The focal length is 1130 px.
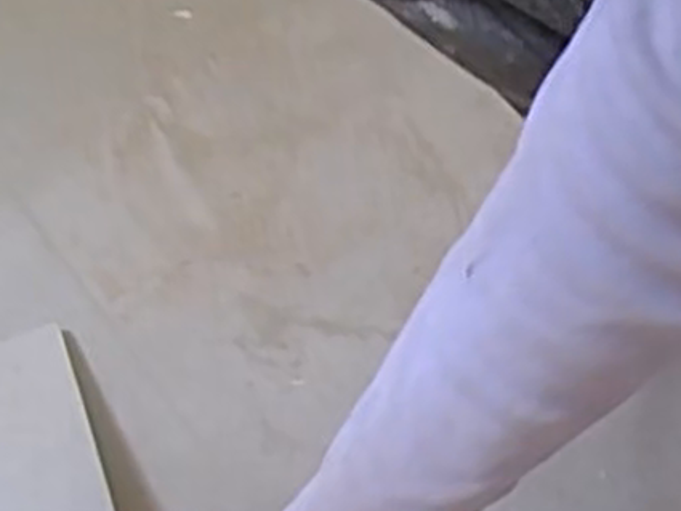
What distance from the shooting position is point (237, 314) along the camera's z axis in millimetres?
618

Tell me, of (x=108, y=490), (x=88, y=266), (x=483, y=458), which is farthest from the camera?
(x=88, y=266)

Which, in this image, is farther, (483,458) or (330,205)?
(330,205)

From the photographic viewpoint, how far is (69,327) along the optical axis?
0.603m

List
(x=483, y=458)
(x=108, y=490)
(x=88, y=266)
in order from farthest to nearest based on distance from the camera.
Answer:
(x=88, y=266) → (x=108, y=490) → (x=483, y=458)

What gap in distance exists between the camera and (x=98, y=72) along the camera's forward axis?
65.1 centimetres

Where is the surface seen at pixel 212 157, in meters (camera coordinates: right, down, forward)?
(-0.074, -0.055, 0.650)

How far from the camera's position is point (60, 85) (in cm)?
64.7

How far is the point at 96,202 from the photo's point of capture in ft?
2.076

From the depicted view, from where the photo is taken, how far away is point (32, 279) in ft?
2.001

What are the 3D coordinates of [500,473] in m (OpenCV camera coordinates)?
(0.052, 0.071, 0.368)

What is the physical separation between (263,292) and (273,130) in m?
0.098

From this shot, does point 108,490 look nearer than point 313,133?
Yes

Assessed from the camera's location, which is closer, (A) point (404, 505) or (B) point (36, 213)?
(A) point (404, 505)

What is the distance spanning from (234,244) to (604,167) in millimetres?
336

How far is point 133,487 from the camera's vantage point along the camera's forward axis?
575 mm

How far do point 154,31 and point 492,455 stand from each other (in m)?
0.388

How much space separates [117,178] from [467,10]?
0.287 meters

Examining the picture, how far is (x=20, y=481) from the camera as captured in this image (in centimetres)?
55.3

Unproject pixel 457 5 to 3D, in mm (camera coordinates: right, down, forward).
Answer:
(40, -86, 412)

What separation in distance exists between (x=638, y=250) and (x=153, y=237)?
354mm

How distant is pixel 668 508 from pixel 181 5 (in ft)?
1.295

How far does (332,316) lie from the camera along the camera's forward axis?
0.624 meters
